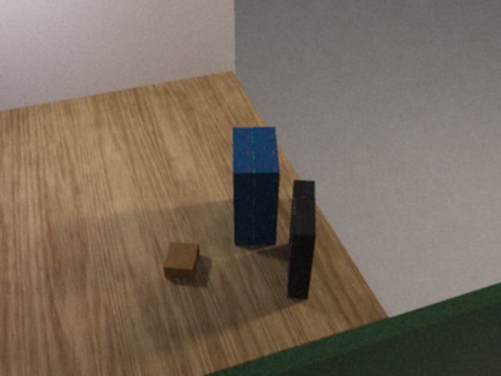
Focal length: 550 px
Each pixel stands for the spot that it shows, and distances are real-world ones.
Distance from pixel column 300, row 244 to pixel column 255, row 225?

0.192 m.

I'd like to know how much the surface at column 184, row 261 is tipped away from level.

0°.

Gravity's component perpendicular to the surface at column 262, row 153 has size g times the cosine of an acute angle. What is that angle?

0°.

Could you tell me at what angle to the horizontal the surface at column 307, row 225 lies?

0°.

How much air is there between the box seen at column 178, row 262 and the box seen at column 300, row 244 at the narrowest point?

0.192 m.

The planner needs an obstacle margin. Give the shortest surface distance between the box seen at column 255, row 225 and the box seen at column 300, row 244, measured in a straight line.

0.028 m.

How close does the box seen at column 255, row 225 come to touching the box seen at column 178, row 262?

0.078 m.

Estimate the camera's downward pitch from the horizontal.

42°.

